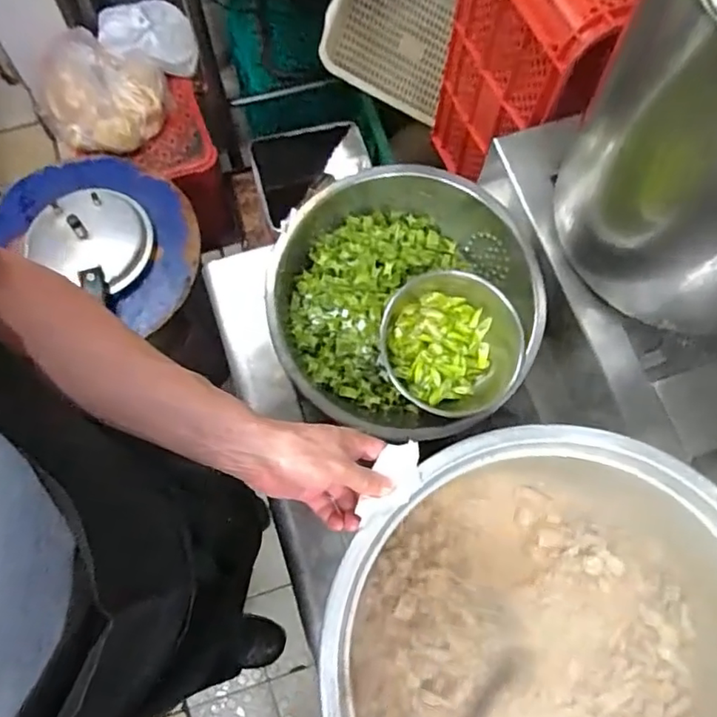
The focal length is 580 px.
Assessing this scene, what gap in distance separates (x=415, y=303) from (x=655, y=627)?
18.18 inches

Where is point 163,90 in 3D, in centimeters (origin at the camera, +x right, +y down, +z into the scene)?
(-49.7, -67.3, 153.8)

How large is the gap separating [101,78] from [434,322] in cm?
117.4

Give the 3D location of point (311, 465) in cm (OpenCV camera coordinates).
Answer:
(-4.1, 9.4, 49.3)

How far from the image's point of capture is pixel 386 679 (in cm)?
58.6

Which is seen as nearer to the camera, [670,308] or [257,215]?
[670,308]

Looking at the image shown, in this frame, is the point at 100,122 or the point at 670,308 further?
the point at 100,122

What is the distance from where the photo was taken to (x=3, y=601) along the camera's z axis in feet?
0.865

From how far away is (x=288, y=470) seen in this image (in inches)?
19.52

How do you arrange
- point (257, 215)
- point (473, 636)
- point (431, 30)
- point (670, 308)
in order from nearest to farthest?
point (473, 636)
point (670, 308)
point (431, 30)
point (257, 215)

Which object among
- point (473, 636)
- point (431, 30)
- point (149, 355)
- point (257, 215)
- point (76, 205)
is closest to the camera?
point (149, 355)

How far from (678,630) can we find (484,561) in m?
0.219

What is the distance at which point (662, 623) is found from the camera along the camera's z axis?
627 millimetres

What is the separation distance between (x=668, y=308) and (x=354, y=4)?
3.513ft

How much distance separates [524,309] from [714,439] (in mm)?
275

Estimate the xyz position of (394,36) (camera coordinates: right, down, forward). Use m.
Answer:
(0.078, -0.720, 1.400)

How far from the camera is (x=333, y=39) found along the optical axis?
4.712ft

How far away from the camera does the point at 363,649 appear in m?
0.598

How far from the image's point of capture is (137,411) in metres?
0.464

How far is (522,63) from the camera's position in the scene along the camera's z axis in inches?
37.21

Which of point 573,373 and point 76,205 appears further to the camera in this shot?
point 76,205

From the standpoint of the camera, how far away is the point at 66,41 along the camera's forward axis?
1.429 m

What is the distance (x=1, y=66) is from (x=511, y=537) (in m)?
2.023
